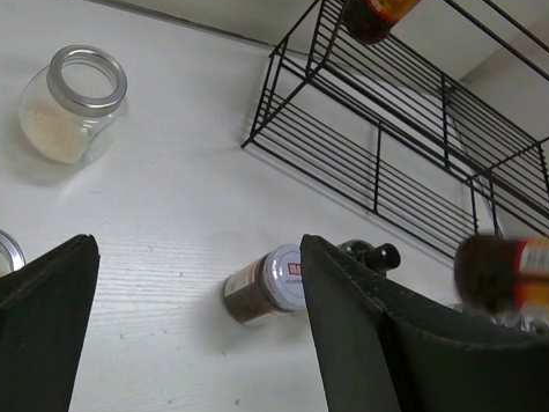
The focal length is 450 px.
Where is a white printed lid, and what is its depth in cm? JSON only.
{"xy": [283, 271], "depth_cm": 41.6}
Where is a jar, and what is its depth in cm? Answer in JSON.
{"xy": [72, 101], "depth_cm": 38.3}
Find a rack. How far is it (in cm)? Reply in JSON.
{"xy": [416, 107], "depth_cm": 84.6}
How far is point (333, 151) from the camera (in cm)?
67.4
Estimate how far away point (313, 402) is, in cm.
47.9
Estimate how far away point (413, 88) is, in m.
0.88
